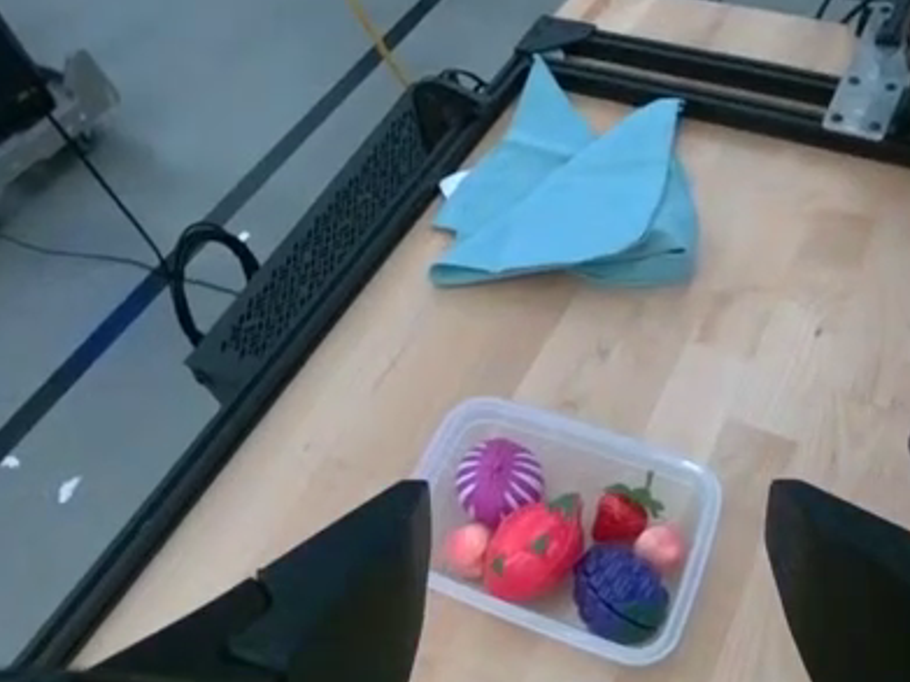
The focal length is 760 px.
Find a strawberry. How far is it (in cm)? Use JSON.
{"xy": [627, 506], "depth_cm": 44.7}
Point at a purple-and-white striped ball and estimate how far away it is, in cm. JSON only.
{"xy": [496, 478], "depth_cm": 44.9}
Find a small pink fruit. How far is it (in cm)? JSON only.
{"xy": [657, 545], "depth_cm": 43.3}
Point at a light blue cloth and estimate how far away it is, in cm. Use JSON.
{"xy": [569, 203], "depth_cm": 60.5}
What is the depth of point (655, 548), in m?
0.43
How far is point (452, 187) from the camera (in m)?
0.65
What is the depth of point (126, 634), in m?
0.47
